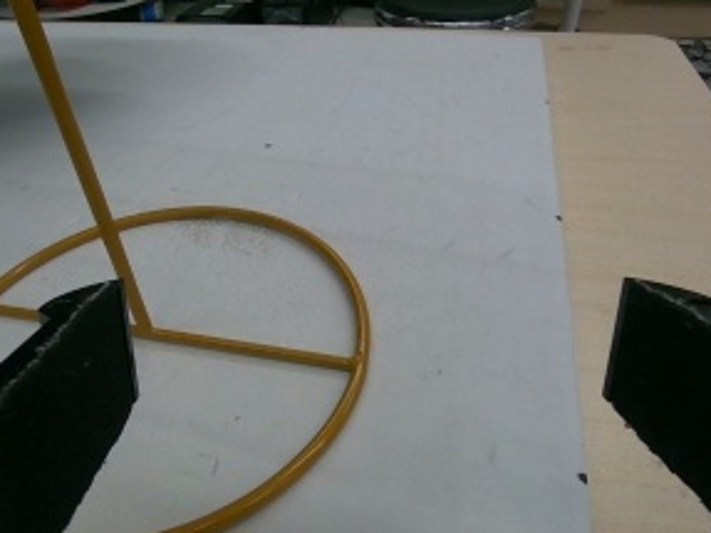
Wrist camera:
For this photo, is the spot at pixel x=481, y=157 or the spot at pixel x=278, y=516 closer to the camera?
the spot at pixel x=278, y=516

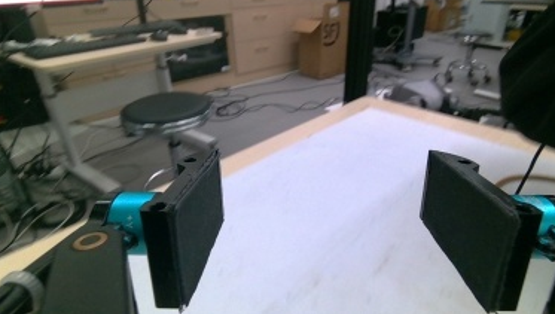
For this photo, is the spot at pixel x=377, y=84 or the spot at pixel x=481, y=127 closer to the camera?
the spot at pixel x=481, y=127

